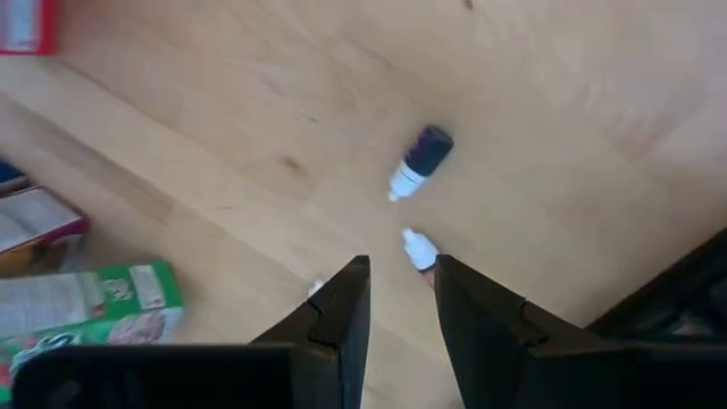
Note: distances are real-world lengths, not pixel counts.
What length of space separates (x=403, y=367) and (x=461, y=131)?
0.19 m

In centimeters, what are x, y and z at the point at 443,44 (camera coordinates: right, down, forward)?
(3.9, -7.9, 18.0)

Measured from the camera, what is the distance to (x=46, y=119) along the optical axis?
24.1 centimetres

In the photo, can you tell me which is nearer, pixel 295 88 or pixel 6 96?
pixel 295 88

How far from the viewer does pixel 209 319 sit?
0.30 meters

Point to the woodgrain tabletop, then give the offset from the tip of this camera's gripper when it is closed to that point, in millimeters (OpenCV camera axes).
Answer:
[545, 102], offset (80, -70, 74)

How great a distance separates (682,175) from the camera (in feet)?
0.61

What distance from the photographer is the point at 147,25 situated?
7.94 inches

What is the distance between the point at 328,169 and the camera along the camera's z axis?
0.22 m

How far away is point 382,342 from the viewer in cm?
27.4

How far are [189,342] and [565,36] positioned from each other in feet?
1.13

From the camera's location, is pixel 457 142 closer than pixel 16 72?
Yes

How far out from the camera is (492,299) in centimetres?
7.5

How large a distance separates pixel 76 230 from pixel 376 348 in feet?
0.76

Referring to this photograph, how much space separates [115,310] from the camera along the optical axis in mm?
227

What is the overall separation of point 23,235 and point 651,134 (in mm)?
363

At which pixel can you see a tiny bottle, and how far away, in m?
[419,158], 0.191 m

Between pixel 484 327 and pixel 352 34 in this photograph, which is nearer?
pixel 484 327

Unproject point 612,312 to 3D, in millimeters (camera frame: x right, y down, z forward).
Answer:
(154, 66, 226)
